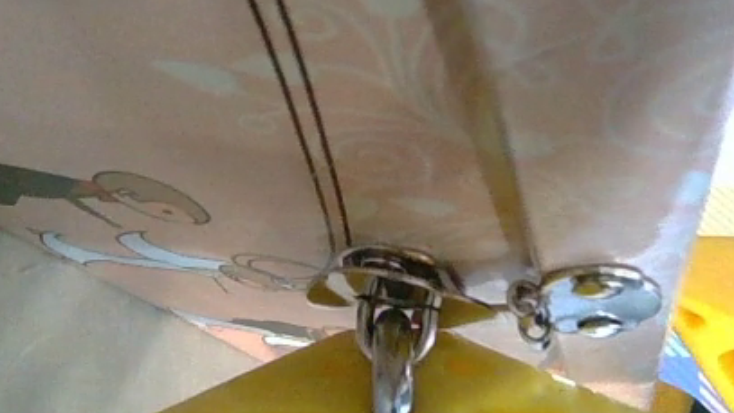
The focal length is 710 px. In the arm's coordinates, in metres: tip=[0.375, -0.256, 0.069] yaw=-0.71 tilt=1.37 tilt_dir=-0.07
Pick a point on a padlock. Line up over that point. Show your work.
Padlock: at (394, 356)
Going straight down, the gripper lands at: (66, 355)
Gap right in the image ≈ -0.019 m (measured parallel to the ground, though from here the point appears right of the landing spot)
Gap up in the image ≈ 0.006 m
Image right, in the arm's axes = (cos(yaw), sin(yaw)) = (cos(-0.71), sin(-0.71)) = (0.758, -0.652)
Image up, in the arm's axes = (-sin(yaw), cos(yaw)) = (0.652, 0.758)
Move = gap right × image right + gap up × image up = -0.019 × (0.758, -0.652) + 0.006 × (0.652, 0.758) = (-0.010, 0.017) m
Goal = tip + move = (0.375, -0.256) + (-0.010, 0.017) = (0.365, -0.239) m
Length of the move = √((-0.010)² + 0.017²) = 0.01972 m
Lined up to begin with (within 0.02 m)? 0.01972 < 0.02, so yes
